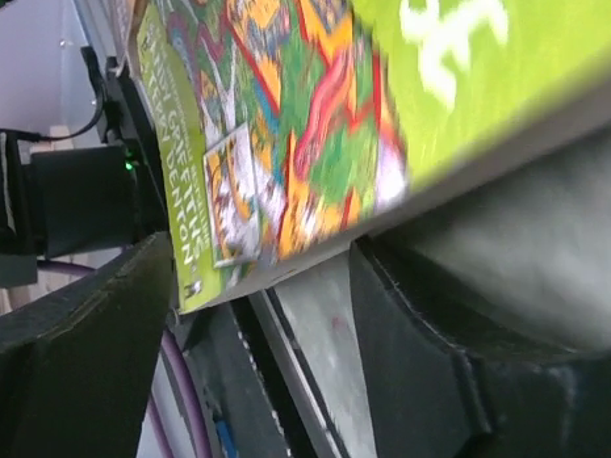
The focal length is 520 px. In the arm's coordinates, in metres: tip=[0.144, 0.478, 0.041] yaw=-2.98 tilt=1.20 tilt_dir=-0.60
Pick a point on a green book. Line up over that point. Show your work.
Green book: pixel (365, 49)
Spot straight below the gripper: (259, 247)
Error right in the image: about 0.048 m
Error up in the image: about 0.053 m
Image right, in the arm's axes = (cos(yaw), sin(yaw)) = (cos(-2.98), sin(-2.98)) = (-0.987, -0.161)
Image up, in the arm's axes = (-sin(yaw), cos(yaw)) = (0.161, -0.987)
Move = error right * image right + error up * image up = 0.048 * (-0.987, -0.161) + 0.053 * (0.161, -0.987) = (-0.039, -0.060) m
Target = tip + move = (0.144, 0.478) + (-0.039, -0.060) = (0.105, 0.418) m
Distance to move = sqrt((-0.039)^2 + (-0.060)^2) = 0.072 m
Lined up before moving (within 0.02 m)? 0.072 >= 0.02, so no
